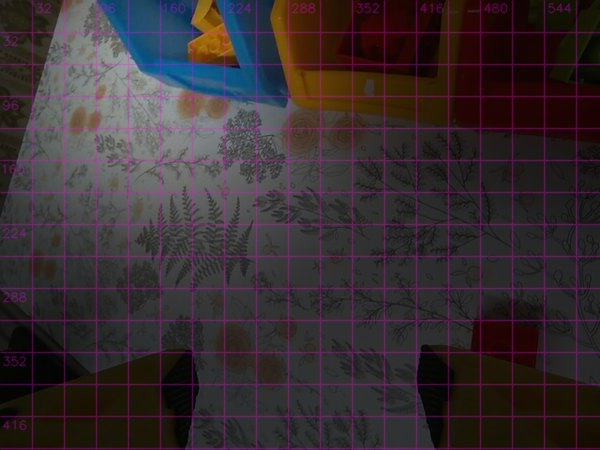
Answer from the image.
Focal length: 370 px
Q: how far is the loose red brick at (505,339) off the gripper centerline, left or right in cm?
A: right by 11.0 cm
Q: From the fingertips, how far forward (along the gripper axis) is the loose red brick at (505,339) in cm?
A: 8.3 cm
